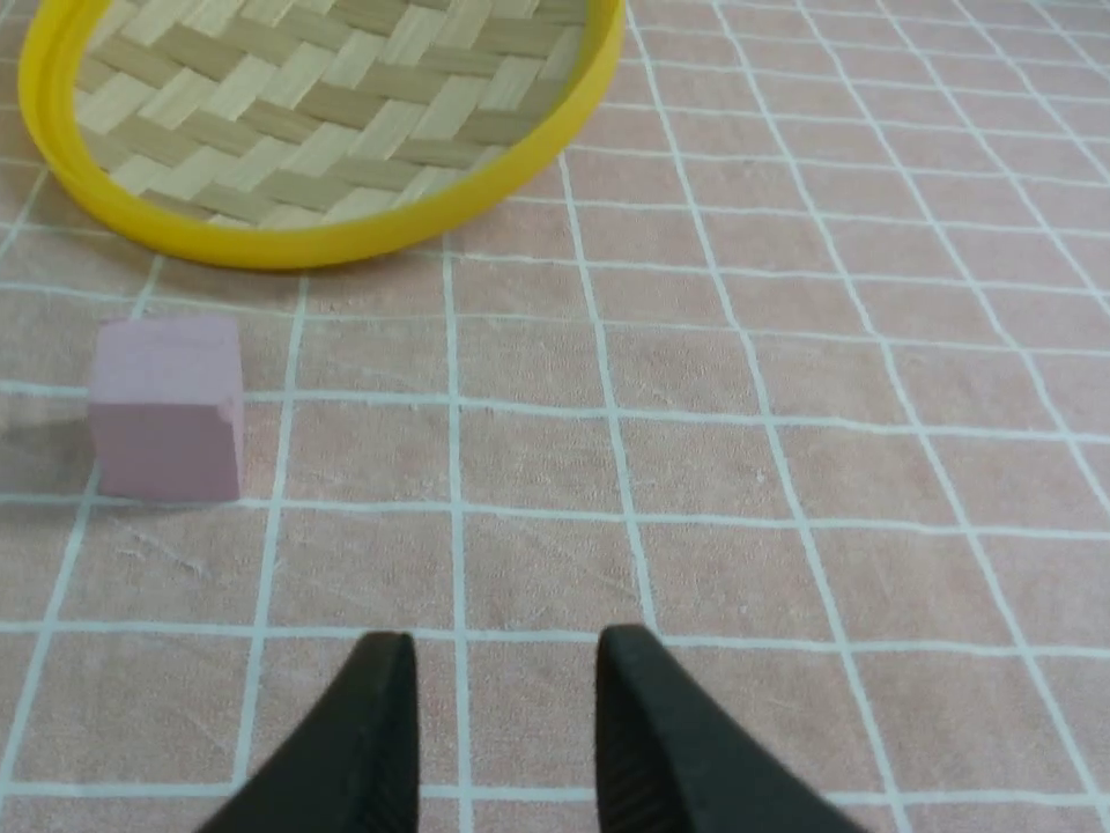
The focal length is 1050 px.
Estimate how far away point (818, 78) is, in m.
0.490
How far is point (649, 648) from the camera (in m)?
0.106
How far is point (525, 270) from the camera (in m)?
0.363
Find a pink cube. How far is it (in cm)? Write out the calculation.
Pixel: (165, 412)
Edge pixels: (165, 318), (165, 501)
Apparent span = 501 - 318 = 183 px
Actual span: about 4.7 cm
Distance from the camera = focal length * actual span / apparent span = 1050 * 4.7 / 183 = 27.0 cm
